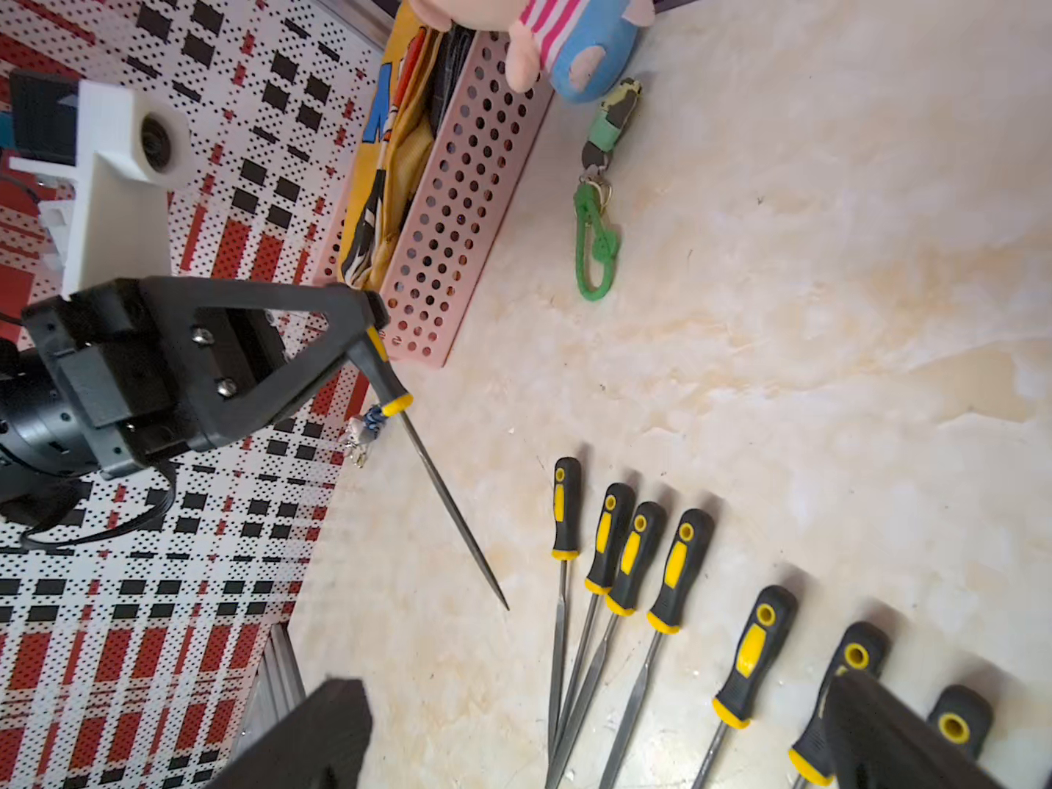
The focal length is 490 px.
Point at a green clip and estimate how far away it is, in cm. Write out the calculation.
Position in the image: (587, 194)
Opposite edges: (595, 180), (599, 299)
Apparent span = √((599 − 595)² + (299 − 180)²) = 119 px
True span ≈ 9.0 cm
Distance from the camera = focal length × true span ÷ apparent span = 490 × 9.0 ÷ 119 = 37.1 cm
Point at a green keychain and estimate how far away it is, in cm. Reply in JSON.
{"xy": [616, 108], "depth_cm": 34.6}
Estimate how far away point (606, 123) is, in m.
0.349
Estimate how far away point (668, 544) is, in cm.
27.3
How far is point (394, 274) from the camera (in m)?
0.429
